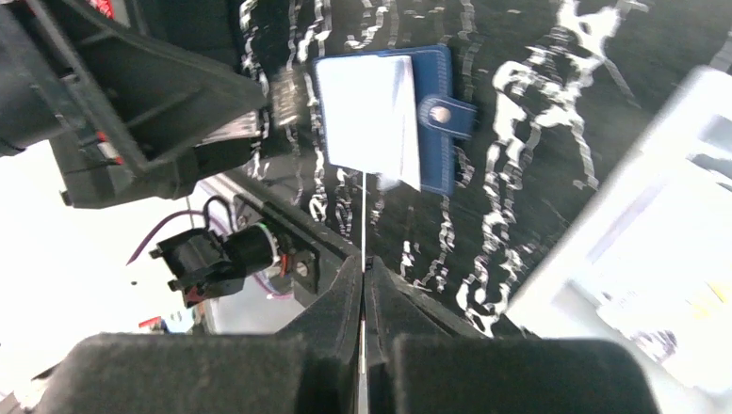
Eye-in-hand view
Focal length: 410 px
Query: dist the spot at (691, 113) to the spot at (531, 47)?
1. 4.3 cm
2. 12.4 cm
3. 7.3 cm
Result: 2.
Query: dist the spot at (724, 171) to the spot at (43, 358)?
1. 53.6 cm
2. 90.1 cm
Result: 1.
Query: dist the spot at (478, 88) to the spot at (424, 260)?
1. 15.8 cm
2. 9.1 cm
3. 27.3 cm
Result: 1.
